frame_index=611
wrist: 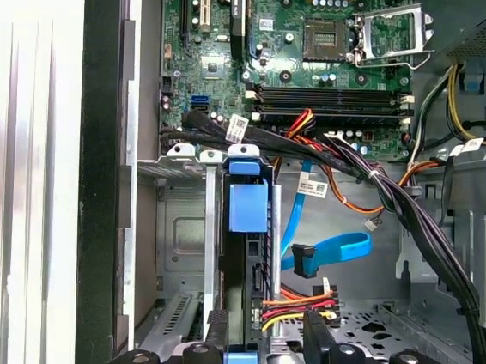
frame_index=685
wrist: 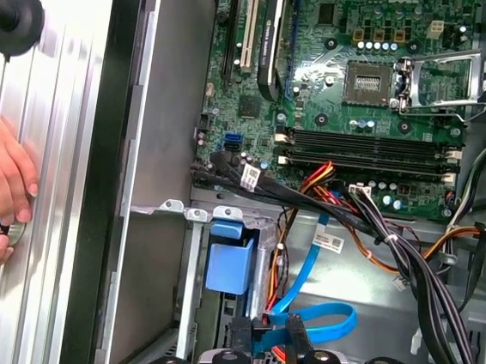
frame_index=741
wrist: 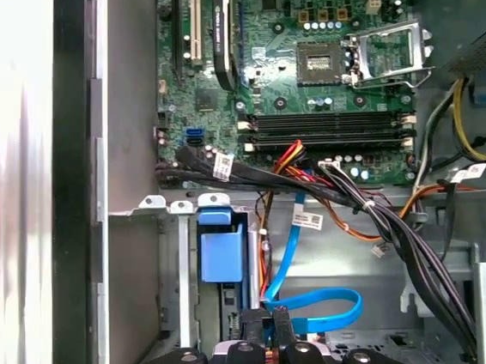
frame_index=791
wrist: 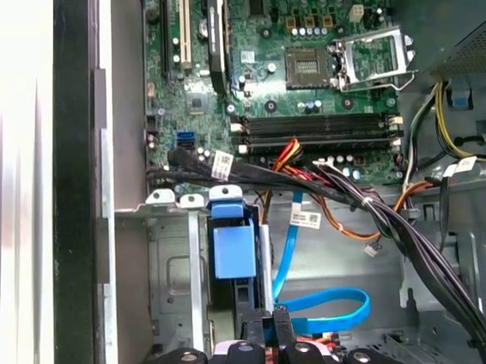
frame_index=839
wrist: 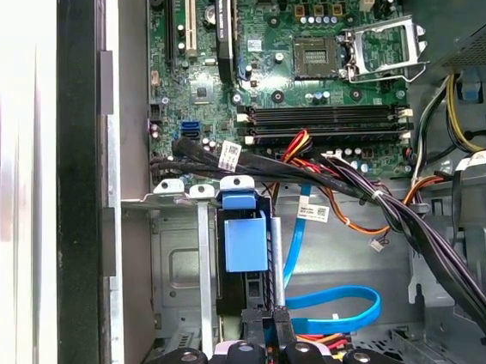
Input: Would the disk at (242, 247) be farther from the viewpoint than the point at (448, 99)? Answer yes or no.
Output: no
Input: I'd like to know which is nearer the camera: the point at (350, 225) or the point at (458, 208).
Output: the point at (458, 208)
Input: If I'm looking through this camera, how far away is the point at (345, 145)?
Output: 12.3 inches
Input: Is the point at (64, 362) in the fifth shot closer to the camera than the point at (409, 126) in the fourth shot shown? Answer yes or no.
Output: yes
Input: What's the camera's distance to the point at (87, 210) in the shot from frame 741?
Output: 6.9 inches
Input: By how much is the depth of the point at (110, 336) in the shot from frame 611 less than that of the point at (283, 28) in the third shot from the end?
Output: 6.6 inches
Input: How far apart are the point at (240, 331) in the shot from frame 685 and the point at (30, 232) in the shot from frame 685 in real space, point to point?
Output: 14.4 inches
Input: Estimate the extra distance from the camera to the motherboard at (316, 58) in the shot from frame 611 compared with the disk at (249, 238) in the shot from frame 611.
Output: 5.7 inches
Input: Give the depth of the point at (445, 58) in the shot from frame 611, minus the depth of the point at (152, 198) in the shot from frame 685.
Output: 1.8 inches
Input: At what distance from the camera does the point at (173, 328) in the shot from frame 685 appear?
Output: 13.4 inches
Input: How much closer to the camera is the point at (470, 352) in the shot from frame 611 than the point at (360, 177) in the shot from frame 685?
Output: 2.8 inches
